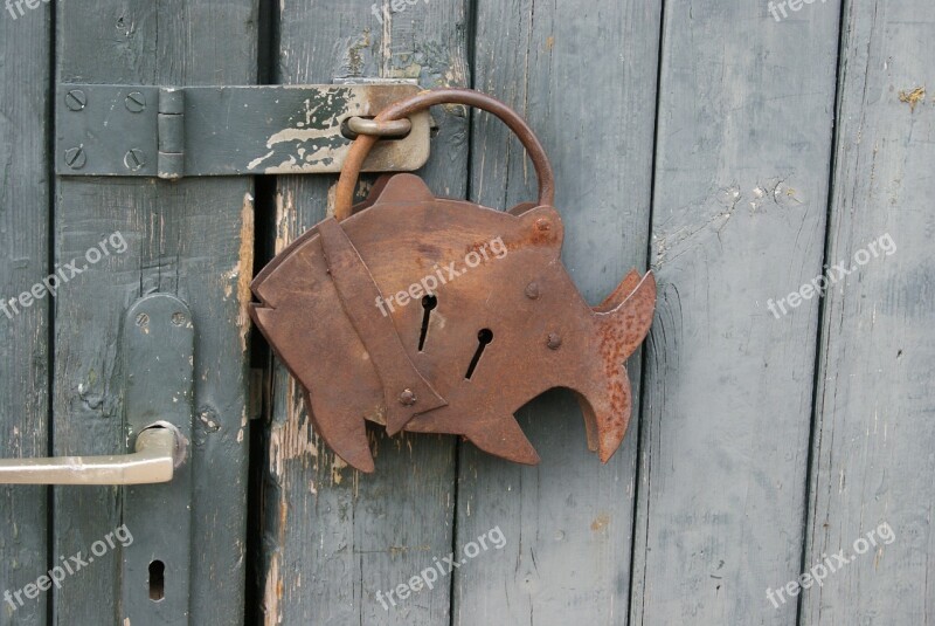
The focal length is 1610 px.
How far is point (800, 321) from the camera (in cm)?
105.7
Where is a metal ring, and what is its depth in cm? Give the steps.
Location: (421, 105)
Edge pixels: (348, 152), (533, 133)
Apparent span = sqrt((533 - 348)^2 + (152 - 133)^2) = 186 px
Physical span: about 10.9 cm
Distance from the camera = focal length * physical span / apparent span = 1610 * 10.9 / 186 = 94.3 cm
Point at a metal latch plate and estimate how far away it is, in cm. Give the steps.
Location: (223, 129)
Edge pixels: (59, 132), (427, 129)
Apparent span = sqrt((427 - 59)^2 + (132 - 129)^2) = 368 px
Physical span: about 21.8 cm
Distance from the camera = focal length * physical span / apparent span = 1610 * 21.8 / 368 = 95.4 cm
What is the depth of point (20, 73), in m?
0.94
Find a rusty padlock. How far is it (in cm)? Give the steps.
Location: (448, 310)
Edge pixels: (258, 275), (634, 349)
Apparent span = sqrt((634 - 258)^2 + (349 - 275)^2) = 383 px
Physical span: about 22.7 cm
Distance from the camera = focal length * physical span / apparent span = 1610 * 22.7 / 383 = 95.4 cm
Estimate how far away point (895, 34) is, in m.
1.04
